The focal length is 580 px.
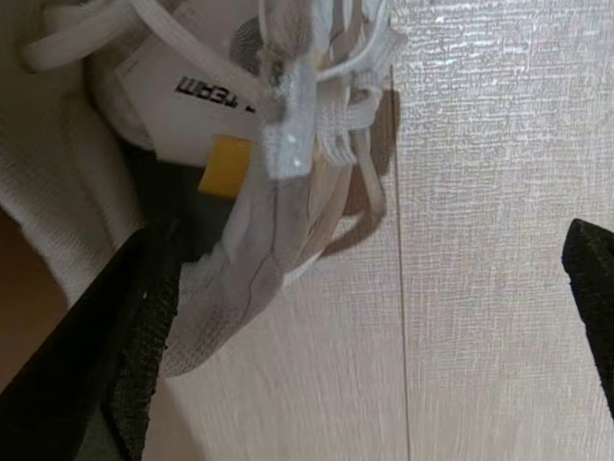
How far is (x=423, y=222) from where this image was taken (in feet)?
0.83

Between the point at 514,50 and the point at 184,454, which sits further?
the point at 184,454

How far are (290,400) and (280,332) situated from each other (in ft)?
0.13

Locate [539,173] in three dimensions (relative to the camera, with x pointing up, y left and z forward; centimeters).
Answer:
(2.4, -9.8, 24.3)

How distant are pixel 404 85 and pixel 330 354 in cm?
13.0

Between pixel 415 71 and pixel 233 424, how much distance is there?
0.633 ft

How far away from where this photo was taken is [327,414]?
292mm

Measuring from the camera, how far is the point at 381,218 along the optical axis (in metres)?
0.25

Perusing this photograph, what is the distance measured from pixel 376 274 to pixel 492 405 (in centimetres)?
9.5

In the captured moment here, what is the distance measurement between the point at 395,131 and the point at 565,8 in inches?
3.10

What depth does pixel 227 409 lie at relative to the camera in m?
0.29

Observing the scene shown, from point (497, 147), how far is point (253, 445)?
0.19 metres

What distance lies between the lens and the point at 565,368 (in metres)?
0.28

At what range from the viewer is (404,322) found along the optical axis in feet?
0.89

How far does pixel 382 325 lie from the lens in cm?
27.3

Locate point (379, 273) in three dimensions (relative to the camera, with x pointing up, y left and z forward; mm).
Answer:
(-20, -33, 264)

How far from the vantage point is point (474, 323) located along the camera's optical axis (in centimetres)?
27.1

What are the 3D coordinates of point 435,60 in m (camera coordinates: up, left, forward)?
(0.067, -0.051, 0.231)

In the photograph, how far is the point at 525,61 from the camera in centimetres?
22.8
